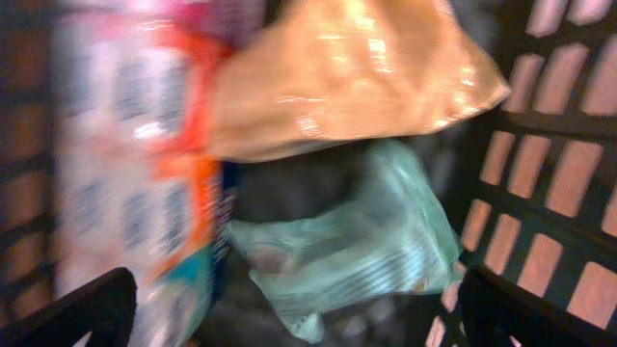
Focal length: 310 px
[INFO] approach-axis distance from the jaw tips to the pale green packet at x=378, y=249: 2 in
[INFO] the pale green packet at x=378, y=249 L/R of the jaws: right
